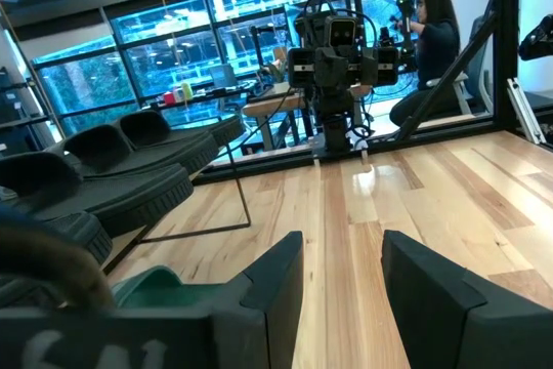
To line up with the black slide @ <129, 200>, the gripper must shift left.
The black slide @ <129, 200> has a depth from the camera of 211 millimeters.
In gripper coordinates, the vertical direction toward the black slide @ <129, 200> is down.
